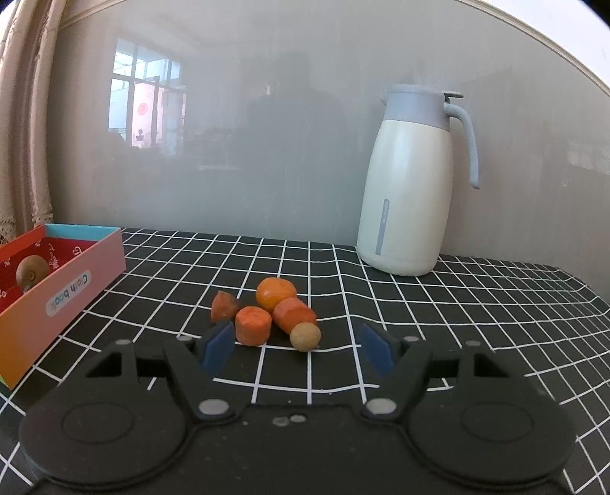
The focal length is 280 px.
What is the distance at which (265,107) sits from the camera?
0.412m

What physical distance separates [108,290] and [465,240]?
569mm

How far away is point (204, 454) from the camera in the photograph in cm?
4.1

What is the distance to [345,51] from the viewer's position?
1.212 feet

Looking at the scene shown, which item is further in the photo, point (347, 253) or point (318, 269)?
point (347, 253)

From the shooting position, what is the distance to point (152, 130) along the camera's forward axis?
0.430 m

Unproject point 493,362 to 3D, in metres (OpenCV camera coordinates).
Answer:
(0.060, 0.032, 0.069)

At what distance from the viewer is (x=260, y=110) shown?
41.5 cm

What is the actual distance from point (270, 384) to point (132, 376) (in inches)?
5.56

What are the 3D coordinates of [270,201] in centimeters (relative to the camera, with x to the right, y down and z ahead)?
(-4.7, -9.6, 46.6)

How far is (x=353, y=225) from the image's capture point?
1.548 ft

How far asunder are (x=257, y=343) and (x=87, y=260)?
196mm

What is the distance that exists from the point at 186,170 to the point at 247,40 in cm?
25.5

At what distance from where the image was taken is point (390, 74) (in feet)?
1.241

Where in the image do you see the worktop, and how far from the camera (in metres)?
[439, 305], 0.309 metres

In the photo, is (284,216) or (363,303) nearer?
(363,303)

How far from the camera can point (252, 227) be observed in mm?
483

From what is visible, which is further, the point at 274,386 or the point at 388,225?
the point at 388,225
